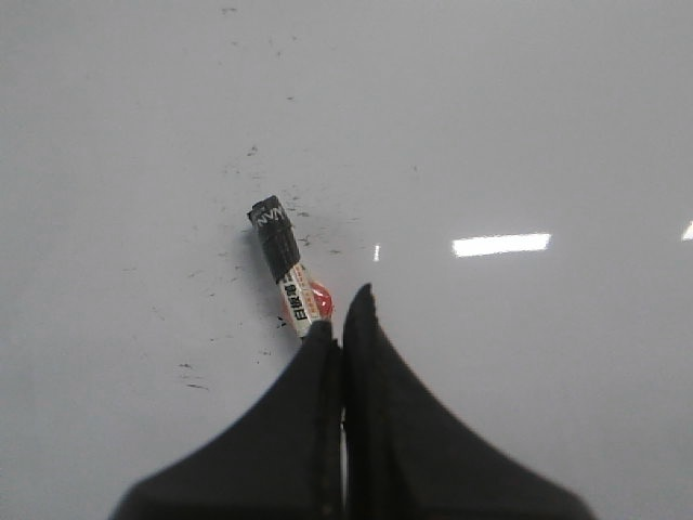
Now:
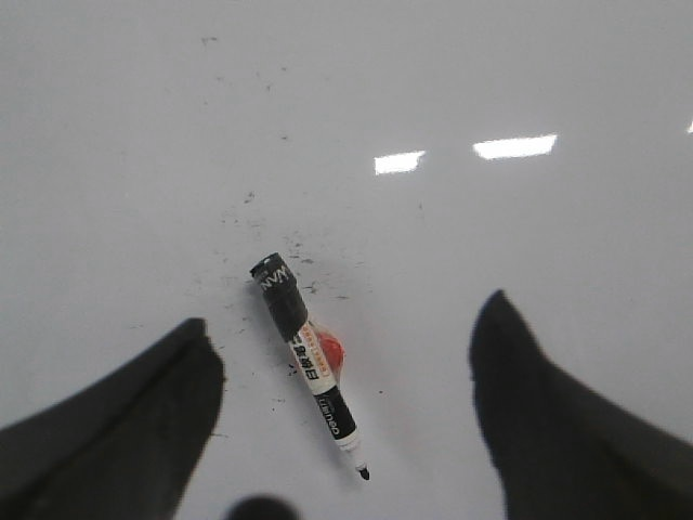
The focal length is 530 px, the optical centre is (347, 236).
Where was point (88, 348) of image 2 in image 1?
[78, 288]
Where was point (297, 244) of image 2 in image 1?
[294, 197]
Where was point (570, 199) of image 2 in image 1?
[557, 169]
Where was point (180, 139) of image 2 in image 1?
[192, 94]
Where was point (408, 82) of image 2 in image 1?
[408, 56]
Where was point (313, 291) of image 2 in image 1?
[307, 244]
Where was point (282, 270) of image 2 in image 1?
[278, 209]
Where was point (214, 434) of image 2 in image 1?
[196, 386]
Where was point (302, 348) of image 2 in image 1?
[293, 287]
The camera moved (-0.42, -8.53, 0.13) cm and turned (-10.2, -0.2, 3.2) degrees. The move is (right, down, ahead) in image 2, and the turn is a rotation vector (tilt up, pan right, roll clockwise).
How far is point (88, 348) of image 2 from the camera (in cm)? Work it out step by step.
Match in image 1: (78, 288)
Lens distortion: small
With the camera's turn undone = (78, 288) rotated by (10.2, 0.2, -3.2) degrees = (82, 208)
Disparity in y = 208 - 348 = -140 px
Pixels from centre = 208 - 236 = -28 px
Depth = (focal length × move down - pixels from centre × move ahead) / disparity = (530 × (-8.53) - (-28) × 0.13) / (-140) = (-4520.9 - (-3.64)) / (-140) = -4517.26 / (-140) = 32.3 cm
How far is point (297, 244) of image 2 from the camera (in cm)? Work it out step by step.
Match in image 1: (294, 197)
Lens distortion: small
With the camera's turn undone = (294, 197) rotated by (10.2, 0.2, -3.2) degrees = (290, 103)
Disparity in y = 103 - 244 = -141 px
Pixels from centre = 103 - 236 = -133 px
Depth = (focal length × move down - pixels from centre × move ahead) / disparity = (530 × (-8.53) - (-133) × 0.13) / (-141) = (-4520.9 - (-17.29)) / (-141) = -4503.61 / (-141) = 31.9 cm
